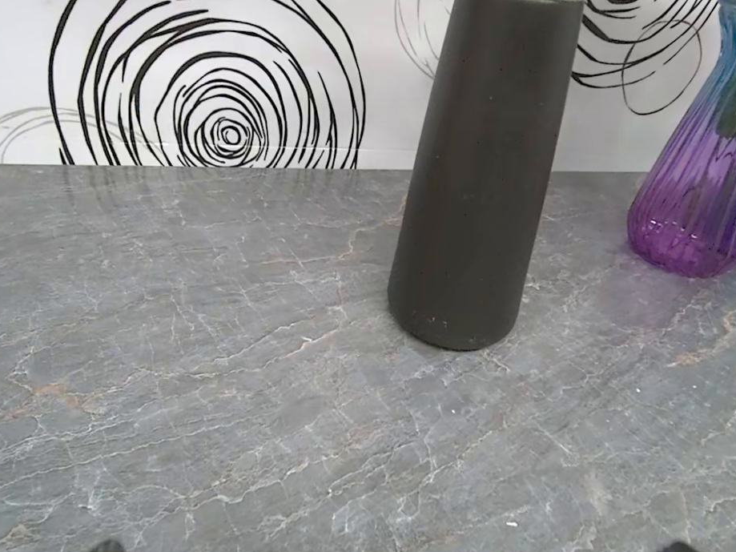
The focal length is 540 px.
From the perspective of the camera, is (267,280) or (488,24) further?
(267,280)

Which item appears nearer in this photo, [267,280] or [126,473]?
[126,473]

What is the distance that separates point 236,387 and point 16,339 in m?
0.135

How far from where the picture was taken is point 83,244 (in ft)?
1.382

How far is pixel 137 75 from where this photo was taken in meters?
0.539

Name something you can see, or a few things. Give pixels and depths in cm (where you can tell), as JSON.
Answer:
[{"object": "purple-blue glass vase", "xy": [713, 167]}, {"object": "black vase", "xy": [481, 167], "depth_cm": 30.0}]

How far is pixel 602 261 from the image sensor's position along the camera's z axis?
500mm

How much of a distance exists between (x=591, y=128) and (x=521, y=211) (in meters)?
0.471

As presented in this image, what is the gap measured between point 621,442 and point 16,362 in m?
0.357

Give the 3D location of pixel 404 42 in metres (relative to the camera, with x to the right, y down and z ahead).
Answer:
(0.043, -0.246, 0.592)

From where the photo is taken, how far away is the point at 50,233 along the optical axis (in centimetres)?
42.6

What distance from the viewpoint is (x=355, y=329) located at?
0.379 metres

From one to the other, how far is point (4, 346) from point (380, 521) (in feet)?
0.782

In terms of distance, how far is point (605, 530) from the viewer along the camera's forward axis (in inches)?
10.86

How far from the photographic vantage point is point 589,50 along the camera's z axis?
647mm

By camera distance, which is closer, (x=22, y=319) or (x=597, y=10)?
(x=22, y=319)

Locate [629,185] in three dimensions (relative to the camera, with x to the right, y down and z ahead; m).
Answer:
(0.335, -0.109, 0.665)

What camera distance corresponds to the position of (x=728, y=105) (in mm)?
439
